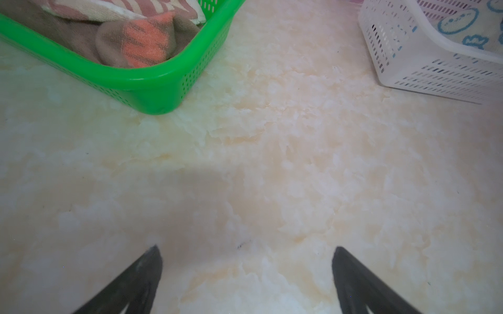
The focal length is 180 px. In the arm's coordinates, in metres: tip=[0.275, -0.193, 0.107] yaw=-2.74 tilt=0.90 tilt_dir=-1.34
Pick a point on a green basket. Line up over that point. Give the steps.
Green basket: at (152, 95)
Where the gripper would land: (224, 249)
Error right in the image ≈ -0.081 m
Error up in the image ≈ 0.132 m
Image right, in the arm's axes = (cos(yaw), sin(yaw)) = (cos(-2.74), sin(-2.74)) = (-0.920, -0.391)
Image up, in the arm's axes = (-sin(yaw), cos(yaw)) = (0.391, -0.920)
Move = error right × image right + error up × image up = -0.081 × (-0.920, -0.391) + 0.132 × (0.391, -0.920) = (0.126, -0.090) m
Target = tip + move = (0.275, -0.193) + (0.126, -0.090) = (0.401, -0.283) m
Length of the move = √(0.126² + (-0.090)²) = 0.155 m
Lined up before the move (within 0.02 m)? 0.155 ≥ 0.02, so no
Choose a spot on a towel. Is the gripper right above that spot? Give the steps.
Towel: at (131, 44)
Where the gripper would land: (224, 249)
Error right in the image ≈ -0.103 m
Error up in the image ≈ 0.173 m
Image right, in the arm's axes = (cos(yaw), sin(yaw)) = (cos(-2.74), sin(-2.74)) = (-0.920, -0.391)
Image up, in the arm's axes = (-sin(yaw), cos(yaw)) = (0.391, -0.920)
Move = error right × image right + error up × image up = -0.103 × (-0.920, -0.391) + 0.173 × (0.391, -0.920) = (0.162, -0.119) m
Target = tip + move = (0.275, -0.193) + (0.162, -0.119) = (0.437, -0.312) m
Length of the move = √(0.162² + (-0.119)²) = 0.201 m
Lined up (within 0.02 m)? 0.201 ≥ 0.02, so no
